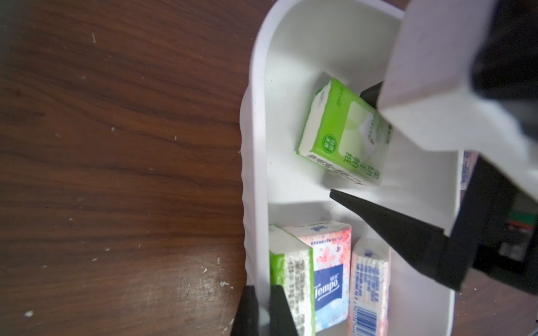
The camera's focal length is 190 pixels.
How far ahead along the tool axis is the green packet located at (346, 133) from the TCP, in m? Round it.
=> Approximately 0.07 meters.
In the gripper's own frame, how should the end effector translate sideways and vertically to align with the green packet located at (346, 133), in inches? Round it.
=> You'd move 2 inches to the right and 2 inches up.
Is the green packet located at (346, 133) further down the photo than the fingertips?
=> No.
